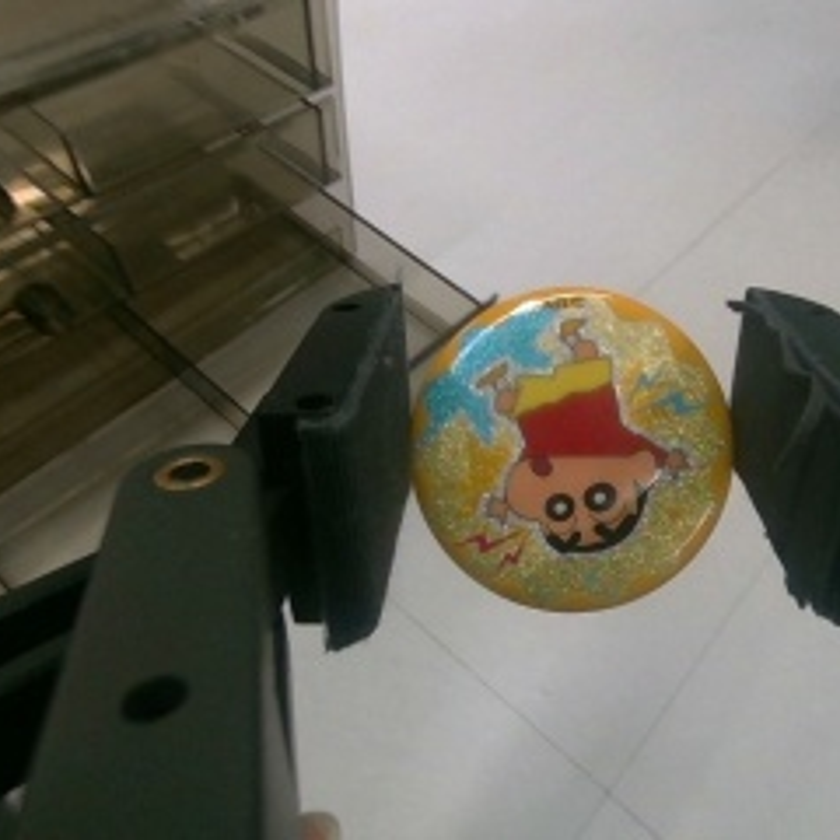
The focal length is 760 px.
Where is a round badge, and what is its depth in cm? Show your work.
Location: (568, 411)
Endpoints: (572, 288), (572, 610)
Size in pixels = 610 - 288 = 322 px
Real size ≈ 4.0 cm
Distance from the camera = focal length * real size / size in pixels = 760 * 4.0 / 322 = 9.4 cm
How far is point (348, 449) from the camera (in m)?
0.077
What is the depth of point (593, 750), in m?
0.193
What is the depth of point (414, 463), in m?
0.098
